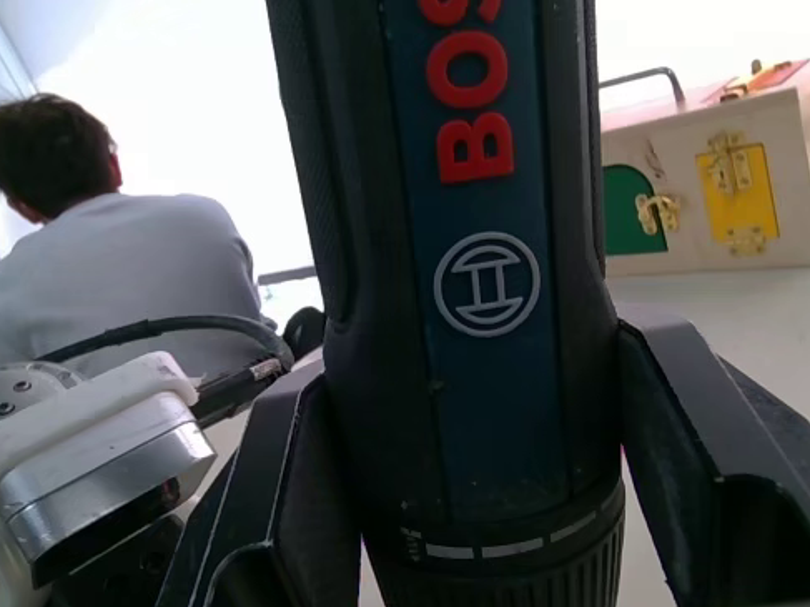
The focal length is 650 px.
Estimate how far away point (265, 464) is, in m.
0.069
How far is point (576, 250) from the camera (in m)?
0.069
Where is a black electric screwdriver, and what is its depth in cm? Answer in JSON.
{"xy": [438, 57], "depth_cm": 6.0}
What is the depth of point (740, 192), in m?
0.470
